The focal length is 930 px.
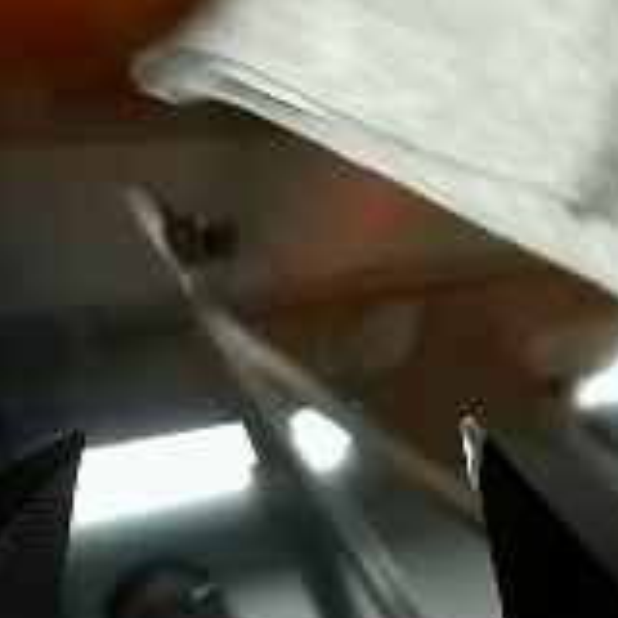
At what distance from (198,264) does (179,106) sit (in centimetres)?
4.4

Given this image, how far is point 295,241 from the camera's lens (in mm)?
257

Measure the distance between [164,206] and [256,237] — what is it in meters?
0.03

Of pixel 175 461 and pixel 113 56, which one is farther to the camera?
pixel 175 461

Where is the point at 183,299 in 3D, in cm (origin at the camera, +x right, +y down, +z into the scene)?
(-3.4, -0.3, 25.1)

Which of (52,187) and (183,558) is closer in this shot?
(52,187)

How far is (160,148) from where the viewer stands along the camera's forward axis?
226 mm

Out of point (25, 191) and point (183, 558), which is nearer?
point (25, 191)

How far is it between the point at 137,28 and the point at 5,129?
37 millimetres

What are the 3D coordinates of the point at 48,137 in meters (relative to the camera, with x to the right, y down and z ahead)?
(-0.060, -0.040, 0.213)

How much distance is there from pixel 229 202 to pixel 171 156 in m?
0.02

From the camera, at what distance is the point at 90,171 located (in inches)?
8.72

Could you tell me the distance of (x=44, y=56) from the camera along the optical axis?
20.3 centimetres

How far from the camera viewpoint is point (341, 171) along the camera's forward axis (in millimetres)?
252

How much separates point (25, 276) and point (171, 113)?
0.06 meters

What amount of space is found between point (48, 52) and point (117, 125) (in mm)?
24

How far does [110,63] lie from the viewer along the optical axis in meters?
0.21

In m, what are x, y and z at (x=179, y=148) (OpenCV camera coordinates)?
(-0.032, -0.039, 0.228)

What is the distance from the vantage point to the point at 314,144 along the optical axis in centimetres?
24.4

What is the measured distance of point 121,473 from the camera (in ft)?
0.90

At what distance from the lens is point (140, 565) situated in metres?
0.30
